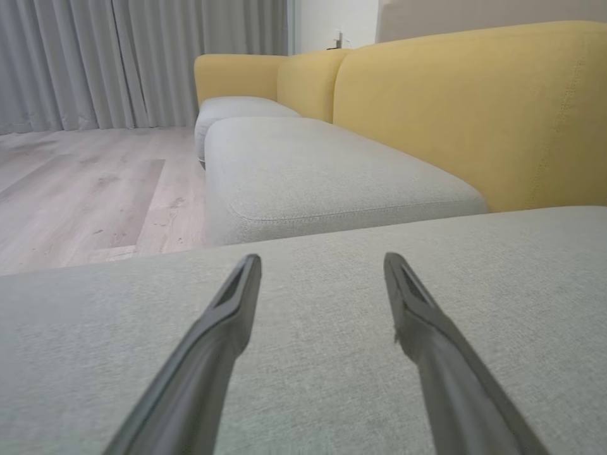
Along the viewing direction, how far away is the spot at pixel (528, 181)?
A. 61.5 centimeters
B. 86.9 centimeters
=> A. 61.5 centimeters
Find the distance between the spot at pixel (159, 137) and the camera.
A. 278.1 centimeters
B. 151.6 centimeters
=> A. 278.1 centimeters
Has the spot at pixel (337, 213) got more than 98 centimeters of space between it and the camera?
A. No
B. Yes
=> A. No
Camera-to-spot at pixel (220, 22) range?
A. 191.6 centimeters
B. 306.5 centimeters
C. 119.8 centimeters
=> B. 306.5 centimeters
